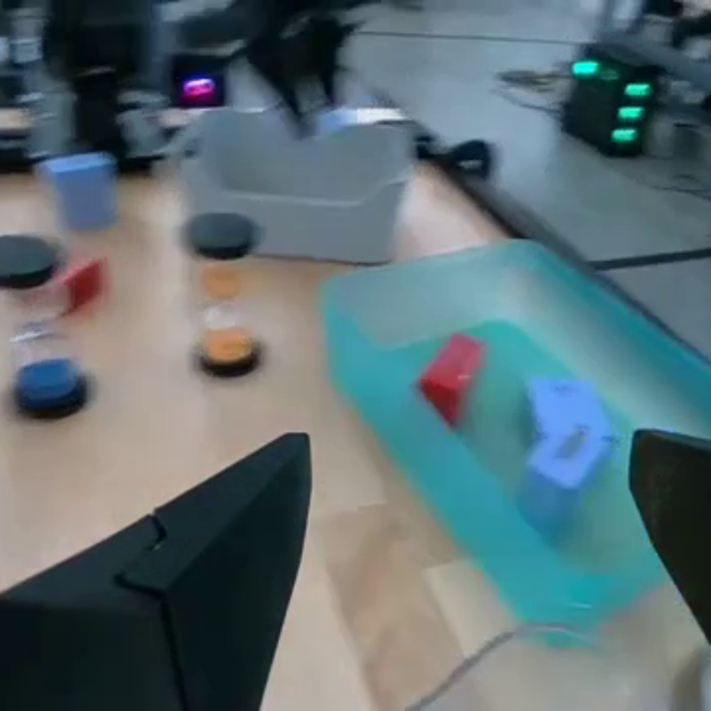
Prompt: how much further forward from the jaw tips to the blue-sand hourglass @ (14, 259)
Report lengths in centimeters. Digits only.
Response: 22.9

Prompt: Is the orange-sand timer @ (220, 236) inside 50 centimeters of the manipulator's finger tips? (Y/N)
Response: Y

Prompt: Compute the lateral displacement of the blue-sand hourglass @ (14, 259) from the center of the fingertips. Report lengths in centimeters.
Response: left: 22.0

